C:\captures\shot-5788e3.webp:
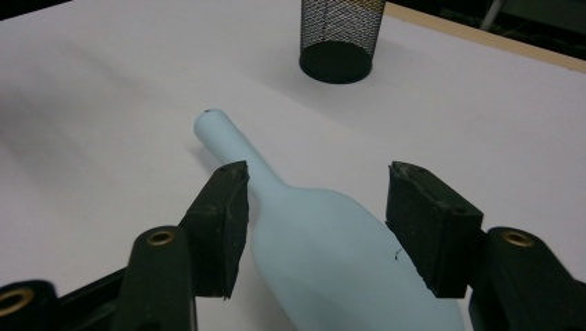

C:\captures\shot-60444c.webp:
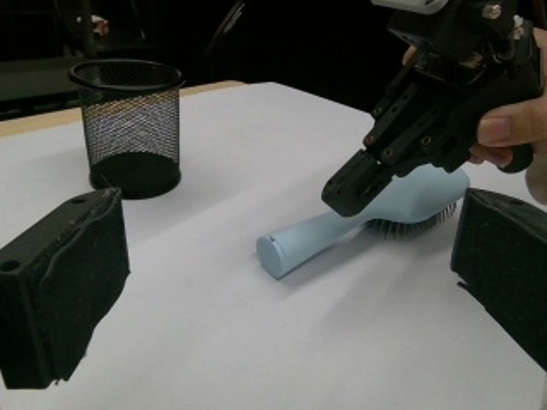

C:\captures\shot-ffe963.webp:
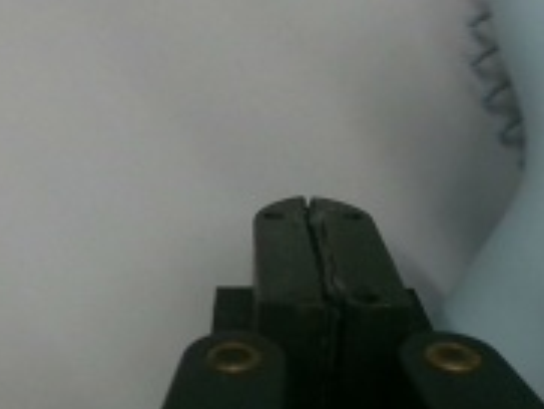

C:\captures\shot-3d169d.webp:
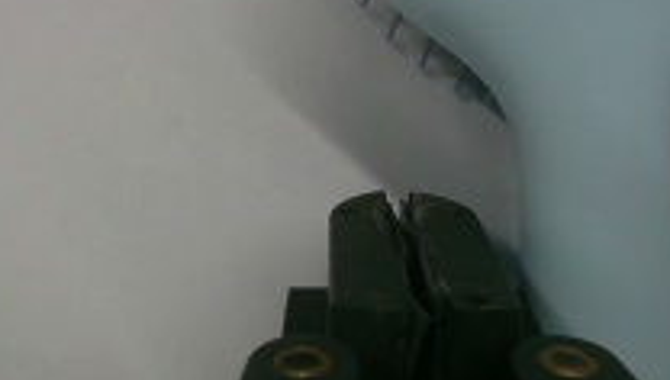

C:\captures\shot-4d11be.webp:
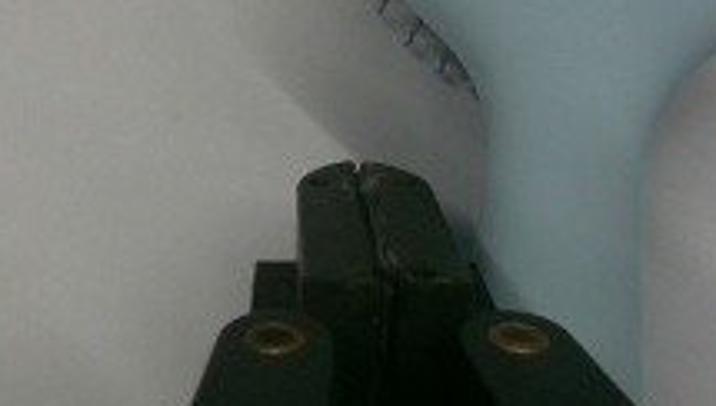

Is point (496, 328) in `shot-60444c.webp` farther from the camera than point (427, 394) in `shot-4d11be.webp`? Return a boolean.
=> true
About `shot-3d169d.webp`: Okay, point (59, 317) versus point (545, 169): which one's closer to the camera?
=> point (545, 169)
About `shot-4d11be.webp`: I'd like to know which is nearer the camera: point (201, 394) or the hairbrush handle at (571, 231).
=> point (201, 394)
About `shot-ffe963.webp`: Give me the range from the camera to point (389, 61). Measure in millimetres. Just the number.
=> 132
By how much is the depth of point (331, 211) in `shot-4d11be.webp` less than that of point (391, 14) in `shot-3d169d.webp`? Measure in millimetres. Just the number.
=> 43
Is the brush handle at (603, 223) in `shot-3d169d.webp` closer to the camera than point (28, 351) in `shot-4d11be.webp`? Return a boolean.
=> true
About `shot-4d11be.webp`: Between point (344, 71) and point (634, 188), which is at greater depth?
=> point (344, 71)
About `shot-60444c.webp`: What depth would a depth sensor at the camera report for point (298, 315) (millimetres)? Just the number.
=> 240
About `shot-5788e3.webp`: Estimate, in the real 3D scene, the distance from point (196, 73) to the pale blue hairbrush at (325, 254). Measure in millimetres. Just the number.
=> 259
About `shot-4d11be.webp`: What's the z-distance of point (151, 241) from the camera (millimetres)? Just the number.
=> 121
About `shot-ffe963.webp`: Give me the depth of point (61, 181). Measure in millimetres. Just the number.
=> 124
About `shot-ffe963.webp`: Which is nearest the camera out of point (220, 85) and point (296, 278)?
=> point (296, 278)
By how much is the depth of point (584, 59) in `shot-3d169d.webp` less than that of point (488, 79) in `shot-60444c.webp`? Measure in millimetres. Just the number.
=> 103
